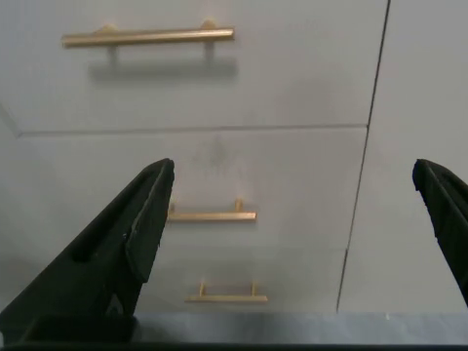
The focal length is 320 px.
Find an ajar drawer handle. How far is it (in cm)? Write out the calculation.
Position in the image: (108, 37)
Edge pixels: (61, 38), (234, 30)
Size in the image = sqrt((234 - 61)^2 + (38 - 30)^2) = 173 px
True size ≈ 15.4 cm
Depth = focal length * true size / size in the image = 320 * 15.4 / 173 = 28.5 cm
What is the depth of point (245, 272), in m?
0.608
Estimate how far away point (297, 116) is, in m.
0.369
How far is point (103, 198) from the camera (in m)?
0.452
